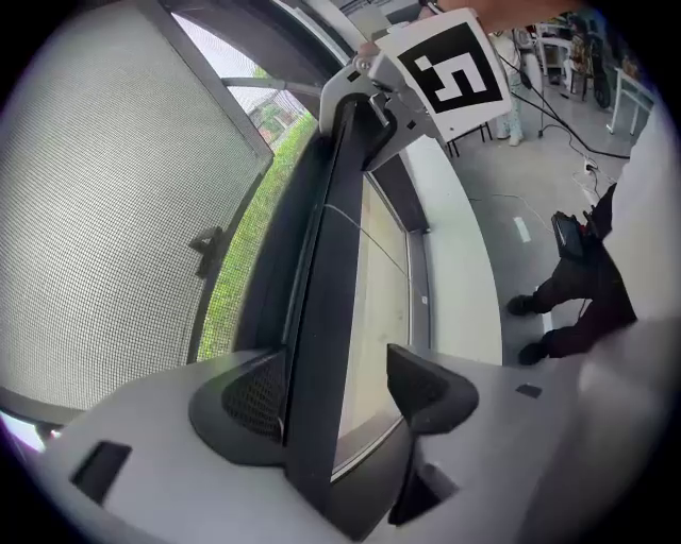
1. Tell me the distance between the surface at <395, 153> and the surface at <203, 261>. (Unit: cm)
40.2cm.
2. How far into the scene is the surface at <251, 133>, counting from the camera? (Unit: cm)
37.1cm.
3. How far apart are the surface at <243, 136> and the surface at <426, 388> in real space, point to point? (Unit: cm)
66.0cm.
4. Give me the direct distance from the surface at <466, 156> to the surface at <251, 133>. (Unit: cm)
186.4cm.
